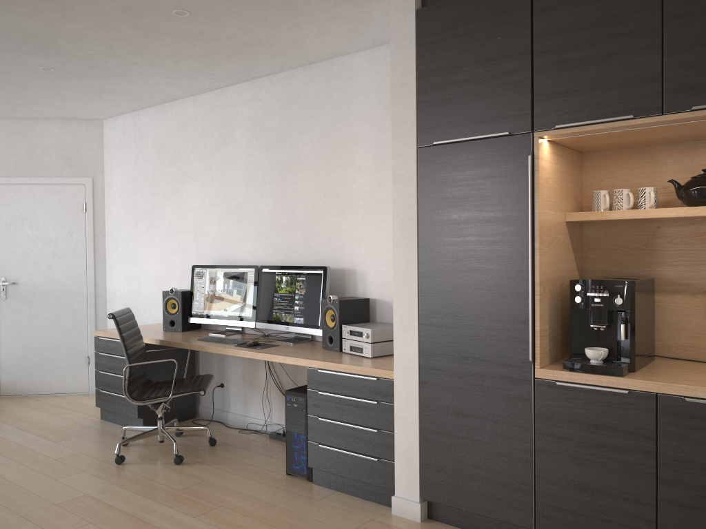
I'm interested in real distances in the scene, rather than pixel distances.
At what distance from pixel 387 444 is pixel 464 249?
44.3 inches

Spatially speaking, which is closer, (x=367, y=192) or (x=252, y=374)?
(x=367, y=192)

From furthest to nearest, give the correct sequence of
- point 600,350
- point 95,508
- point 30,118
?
point 30,118
point 95,508
point 600,350

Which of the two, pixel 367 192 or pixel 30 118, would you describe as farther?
pixel 30 118

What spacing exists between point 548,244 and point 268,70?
8.50 ft

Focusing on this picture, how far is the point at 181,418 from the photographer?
16.4 ft

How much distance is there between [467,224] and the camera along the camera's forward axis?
9.56 ft

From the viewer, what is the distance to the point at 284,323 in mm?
4293

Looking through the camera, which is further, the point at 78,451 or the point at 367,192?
the point at 78,451

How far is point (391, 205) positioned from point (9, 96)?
347 centimetres

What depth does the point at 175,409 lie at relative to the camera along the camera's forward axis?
495 centimetres

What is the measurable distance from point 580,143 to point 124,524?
2.94 metres

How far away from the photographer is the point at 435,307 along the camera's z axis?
9.94ft

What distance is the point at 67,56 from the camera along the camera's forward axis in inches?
160

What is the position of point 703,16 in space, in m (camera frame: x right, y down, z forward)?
(1.31, -0.93, 2.29)

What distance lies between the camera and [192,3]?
3223 mm

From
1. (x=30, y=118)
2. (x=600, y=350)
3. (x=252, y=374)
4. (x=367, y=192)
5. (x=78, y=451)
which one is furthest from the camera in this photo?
(x=30, y=118)

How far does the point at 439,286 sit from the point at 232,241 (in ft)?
7.62

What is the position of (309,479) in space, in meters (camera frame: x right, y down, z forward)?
(-0.26, 1.29, 3.65)

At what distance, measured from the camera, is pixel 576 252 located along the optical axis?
309 centimetres

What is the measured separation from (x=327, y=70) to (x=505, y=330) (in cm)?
233

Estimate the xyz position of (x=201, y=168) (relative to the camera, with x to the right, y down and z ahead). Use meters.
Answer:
(-1.26, -0.80, 5.08)

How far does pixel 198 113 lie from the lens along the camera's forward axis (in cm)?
508
